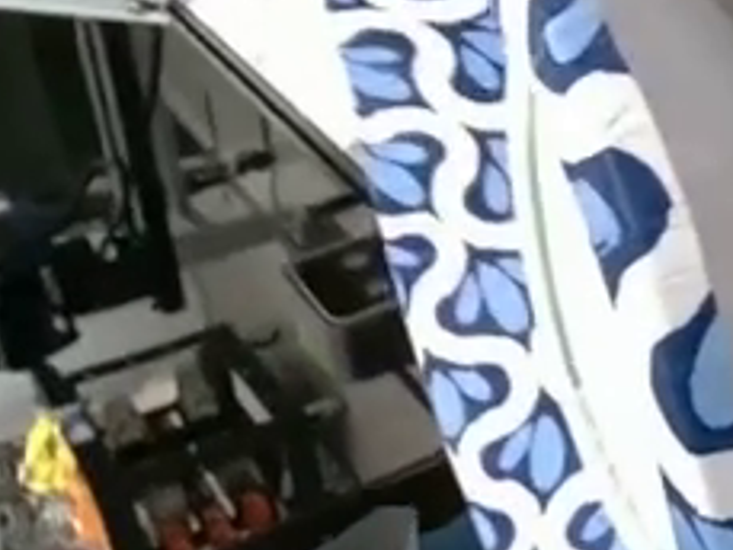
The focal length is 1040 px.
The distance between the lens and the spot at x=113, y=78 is 75 centimeters.
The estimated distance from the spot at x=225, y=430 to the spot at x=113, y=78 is 279 centimeters.
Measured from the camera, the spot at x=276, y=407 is 349 centimeters away.
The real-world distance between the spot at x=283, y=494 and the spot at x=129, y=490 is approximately 48 centimeters.
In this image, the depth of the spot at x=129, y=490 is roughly 331 centimeters.
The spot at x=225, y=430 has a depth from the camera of 345 centimeters.
